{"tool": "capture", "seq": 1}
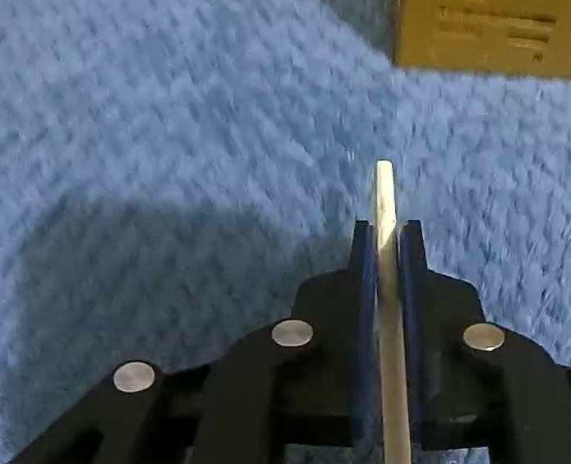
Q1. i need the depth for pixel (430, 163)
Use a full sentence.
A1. The distance between the lens and pixel (430, 163) is 18.0cm.

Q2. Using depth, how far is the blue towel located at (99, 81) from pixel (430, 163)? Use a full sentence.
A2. distance from the blue towel located at (99, 81) to pixel (430, 163) is roughly 14.9cm

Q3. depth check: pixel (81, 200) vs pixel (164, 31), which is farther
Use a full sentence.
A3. Checking pixel (81, 200) against pixel (164, 31), the farther from the camera turns out to be pixel (164, 31).

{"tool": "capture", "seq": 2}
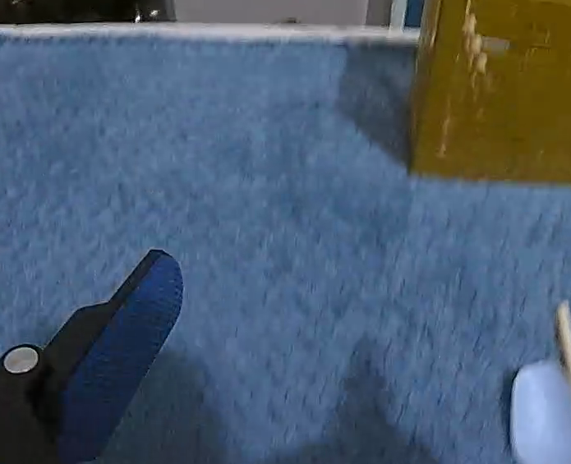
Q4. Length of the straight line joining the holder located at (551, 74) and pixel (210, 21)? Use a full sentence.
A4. In the real scene, the holder located at (551, 74) and pixel (210, 21) are separated by 98.5cm, point to point.

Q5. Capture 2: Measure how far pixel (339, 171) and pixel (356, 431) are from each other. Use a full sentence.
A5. Pixel (339, 171) and pixel (356, 431) are 16.1cm apart.

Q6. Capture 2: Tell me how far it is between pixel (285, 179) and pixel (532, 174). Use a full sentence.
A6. Measured in 3D, the distance from pixel (285, 179) to pixel (532, 174) is 15.4cm.

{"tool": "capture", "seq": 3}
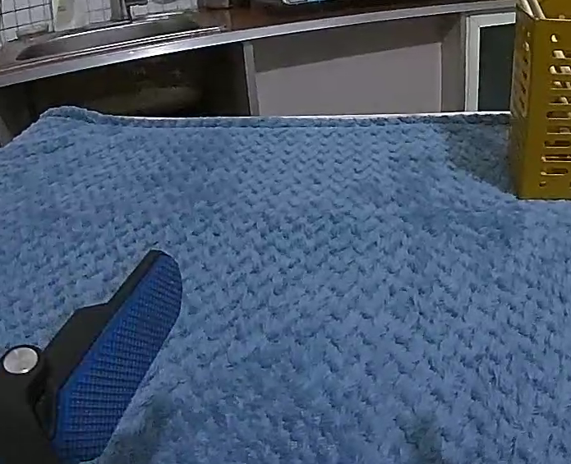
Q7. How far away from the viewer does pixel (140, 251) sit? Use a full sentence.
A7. The z-distance from the camera to pixel (140, 251) is 32.5cm.

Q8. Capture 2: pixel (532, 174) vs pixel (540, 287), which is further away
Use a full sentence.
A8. Of the pair pixel (532, 174) and pixel (540, 287), the one farther out is pixel (532, 174).

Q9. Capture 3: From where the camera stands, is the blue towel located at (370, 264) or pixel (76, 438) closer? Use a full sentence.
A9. The blue towel located at (370, 264) and pixel (76, 438) differ in depth, and the closer of them is pixel (76, 438).

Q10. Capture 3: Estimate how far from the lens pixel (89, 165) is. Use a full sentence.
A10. The camera is separated from pixel (89, 165) by 44.6cm.

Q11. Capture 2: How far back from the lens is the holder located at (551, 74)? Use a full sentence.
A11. The estimated depth of the holder located at (551, 74) from the camera is 23.4cm.

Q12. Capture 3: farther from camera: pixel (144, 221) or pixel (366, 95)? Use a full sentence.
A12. Comparing pixel (366, 95) and pixel (144, 221), the more distant object is pixel (366, 95).

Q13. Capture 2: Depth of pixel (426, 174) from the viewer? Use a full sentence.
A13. From the lens, pixel (426, 174) is about 30.3cm away.

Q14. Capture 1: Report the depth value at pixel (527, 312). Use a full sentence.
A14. Along the camera's viewing axis, pixel (527, 312) is 15.1cm out.

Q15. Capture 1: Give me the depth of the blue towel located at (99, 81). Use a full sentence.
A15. The blue towel located at (99, 81) lies at roughly 21.3cm from the camera.

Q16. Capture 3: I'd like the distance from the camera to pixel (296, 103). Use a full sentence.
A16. Pixel (296, 103) is at a depth of 117.1cm.

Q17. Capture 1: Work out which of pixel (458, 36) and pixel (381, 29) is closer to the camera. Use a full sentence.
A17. In the depth comparison of pixel (458, 36) and pixel (381, 29), the closer one is pixel (458, 36).

